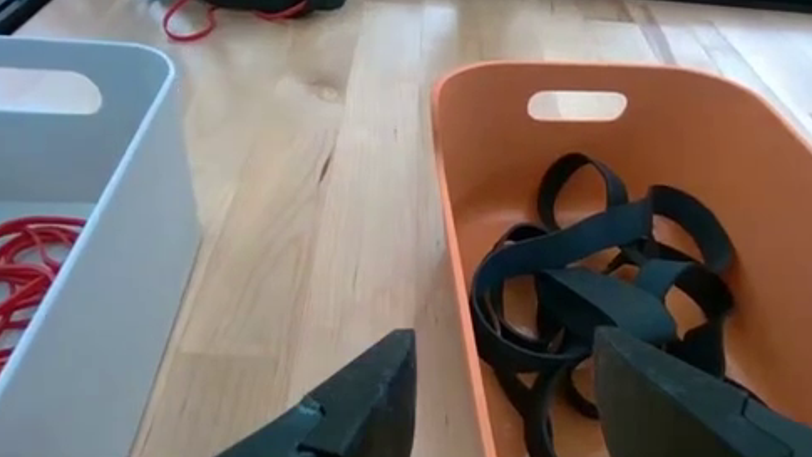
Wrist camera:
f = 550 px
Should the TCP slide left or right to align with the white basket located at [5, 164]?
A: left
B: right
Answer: A
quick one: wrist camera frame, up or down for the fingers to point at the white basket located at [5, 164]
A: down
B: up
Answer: B
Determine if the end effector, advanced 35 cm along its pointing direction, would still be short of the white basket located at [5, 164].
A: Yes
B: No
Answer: B
